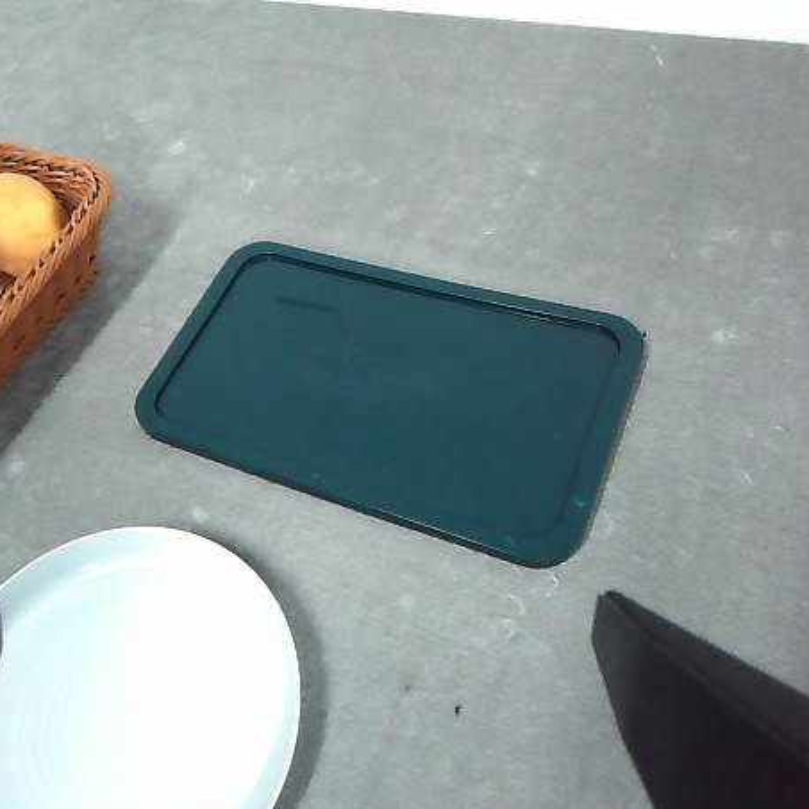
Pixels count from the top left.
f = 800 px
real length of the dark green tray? 265 mm
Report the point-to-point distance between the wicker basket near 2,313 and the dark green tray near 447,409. 263 mm
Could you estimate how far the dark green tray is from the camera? 449 mm
